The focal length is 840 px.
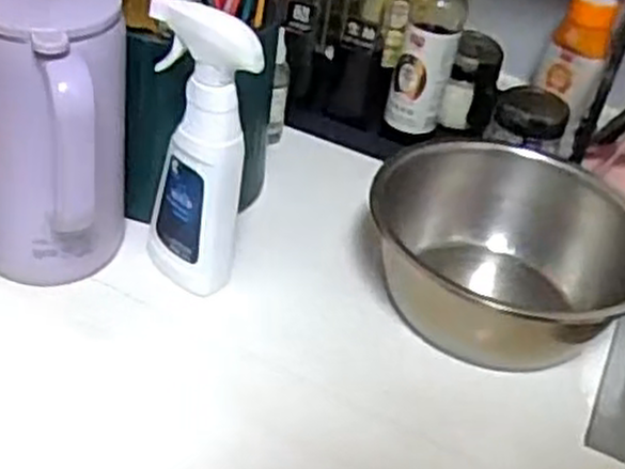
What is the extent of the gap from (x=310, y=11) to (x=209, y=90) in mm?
342

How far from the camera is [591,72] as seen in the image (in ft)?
3.285

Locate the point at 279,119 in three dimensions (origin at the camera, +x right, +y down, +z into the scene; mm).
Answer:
(-40, -138, 997)

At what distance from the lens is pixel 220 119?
26.41 inches

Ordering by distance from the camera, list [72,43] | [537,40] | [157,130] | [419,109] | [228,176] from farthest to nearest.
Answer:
[537,40], [419,109], [157,130], [228,176], [72,43]

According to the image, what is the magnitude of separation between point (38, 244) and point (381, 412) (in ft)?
1.074

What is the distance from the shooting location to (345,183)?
1.033m

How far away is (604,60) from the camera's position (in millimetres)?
992

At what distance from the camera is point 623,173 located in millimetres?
1053

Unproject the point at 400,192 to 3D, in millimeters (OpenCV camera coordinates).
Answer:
(88, -43, 863)

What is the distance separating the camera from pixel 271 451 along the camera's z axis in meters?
0.661

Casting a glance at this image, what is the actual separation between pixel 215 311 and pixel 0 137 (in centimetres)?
24.9

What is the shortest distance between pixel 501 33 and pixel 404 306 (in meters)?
0.479

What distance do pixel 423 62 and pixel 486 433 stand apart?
16.85 inches

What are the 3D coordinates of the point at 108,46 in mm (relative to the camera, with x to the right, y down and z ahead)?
(-161, -148, 647)

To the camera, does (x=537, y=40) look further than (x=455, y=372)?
Yes

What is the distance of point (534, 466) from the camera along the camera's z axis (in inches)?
27.46

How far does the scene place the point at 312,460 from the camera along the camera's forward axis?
0.660m

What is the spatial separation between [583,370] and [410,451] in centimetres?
18.0

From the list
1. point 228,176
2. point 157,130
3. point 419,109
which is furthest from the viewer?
point 419,109

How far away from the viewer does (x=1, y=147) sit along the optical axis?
71.8cm

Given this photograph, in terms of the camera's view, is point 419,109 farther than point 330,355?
Yes

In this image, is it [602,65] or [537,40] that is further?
[537,40]
